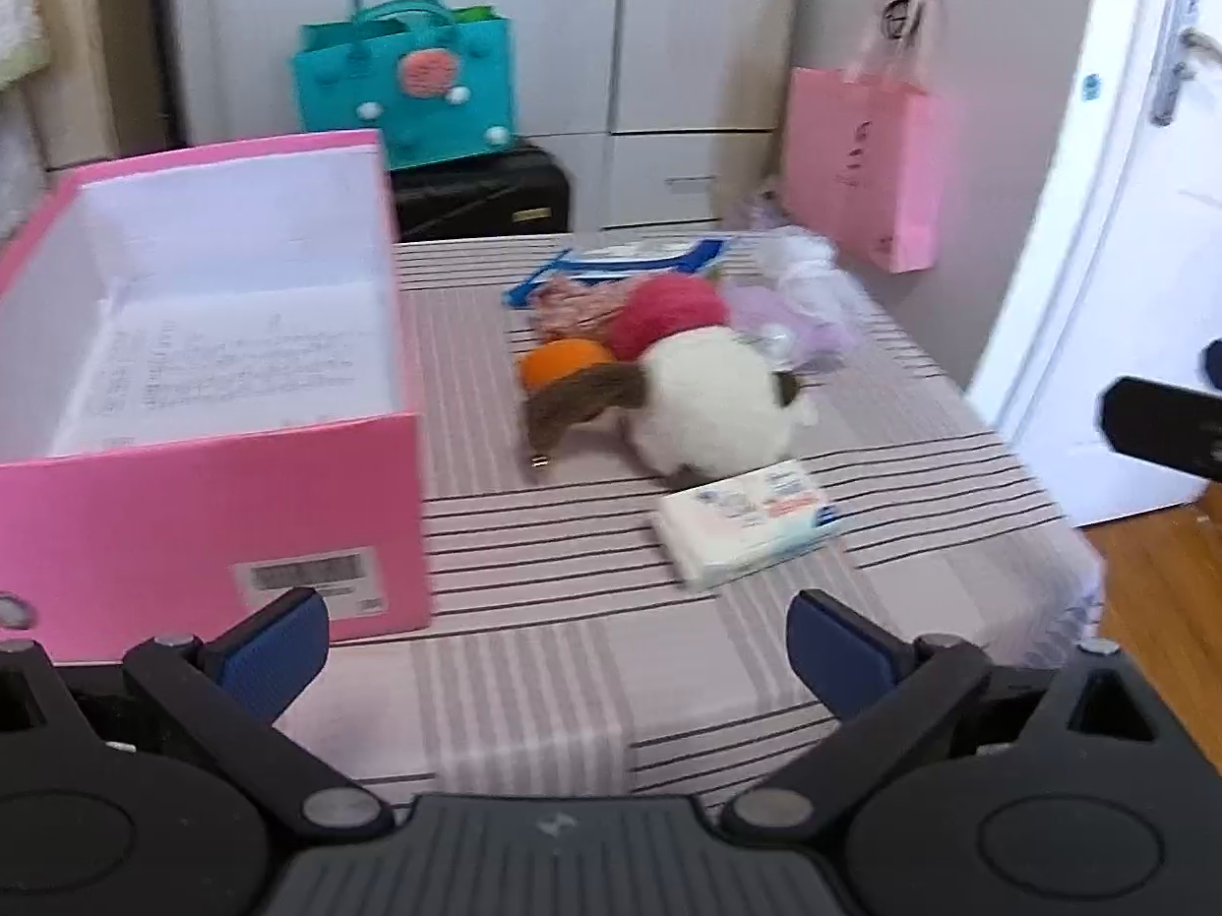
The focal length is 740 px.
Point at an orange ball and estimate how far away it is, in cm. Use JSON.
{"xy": [550, 352], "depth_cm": 37.7}
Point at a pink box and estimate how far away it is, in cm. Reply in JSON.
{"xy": [152, 477], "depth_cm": 19.5}
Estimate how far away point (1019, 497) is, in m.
0.359
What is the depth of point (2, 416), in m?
0.275
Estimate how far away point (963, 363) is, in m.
0.921
